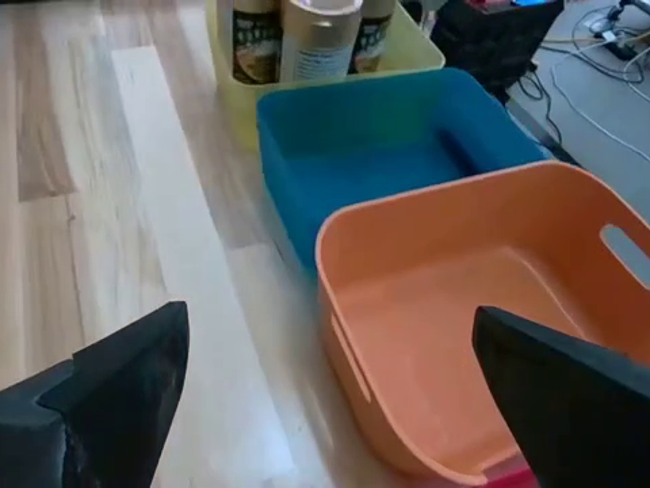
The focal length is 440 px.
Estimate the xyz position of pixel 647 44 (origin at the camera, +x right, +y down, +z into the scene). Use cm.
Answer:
(167.8, -104.2, 241.1)

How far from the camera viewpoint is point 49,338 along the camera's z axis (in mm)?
256

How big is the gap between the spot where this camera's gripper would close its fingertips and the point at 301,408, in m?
0.173

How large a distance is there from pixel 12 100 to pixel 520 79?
2.183m

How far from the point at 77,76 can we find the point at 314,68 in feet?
0.772

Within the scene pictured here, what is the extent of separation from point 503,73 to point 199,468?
208.8 cm

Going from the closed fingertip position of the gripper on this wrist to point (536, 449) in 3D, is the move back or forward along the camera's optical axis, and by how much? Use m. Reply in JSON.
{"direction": "back", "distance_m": 0.023}

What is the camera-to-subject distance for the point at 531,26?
179.7 centimetres

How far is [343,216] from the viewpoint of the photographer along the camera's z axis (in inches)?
9.61

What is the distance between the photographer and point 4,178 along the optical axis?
0.318 metres

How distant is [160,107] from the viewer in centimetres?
39.2

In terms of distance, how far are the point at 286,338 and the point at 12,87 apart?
34.1 cm

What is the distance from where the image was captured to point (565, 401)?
0.079 m

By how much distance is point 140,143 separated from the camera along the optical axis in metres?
0.363

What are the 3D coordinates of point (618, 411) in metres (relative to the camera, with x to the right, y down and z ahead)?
(0.044, 0.025, 0.069)

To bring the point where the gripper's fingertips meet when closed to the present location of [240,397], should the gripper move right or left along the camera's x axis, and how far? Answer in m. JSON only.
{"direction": "left", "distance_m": 0.053}

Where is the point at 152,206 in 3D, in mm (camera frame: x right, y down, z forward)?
(-132, -28, 327)

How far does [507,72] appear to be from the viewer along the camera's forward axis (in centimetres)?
195.6

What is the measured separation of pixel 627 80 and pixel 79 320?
2.697 metres

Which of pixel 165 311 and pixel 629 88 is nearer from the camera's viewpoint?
pixel 165 311

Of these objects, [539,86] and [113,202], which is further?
[539,86]

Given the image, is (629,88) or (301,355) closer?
(301,355)

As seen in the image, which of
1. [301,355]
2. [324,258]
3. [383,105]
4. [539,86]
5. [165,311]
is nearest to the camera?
[165,311]

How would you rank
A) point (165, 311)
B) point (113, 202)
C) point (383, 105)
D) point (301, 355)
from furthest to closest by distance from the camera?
point (383, 105), point (113, 202), point (301, 355), point (165, 311)

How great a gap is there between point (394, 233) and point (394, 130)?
152mm

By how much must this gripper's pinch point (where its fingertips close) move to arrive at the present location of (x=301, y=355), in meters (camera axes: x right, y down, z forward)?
(-0.018, 0.052, 0.171)

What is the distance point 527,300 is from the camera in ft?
1.081
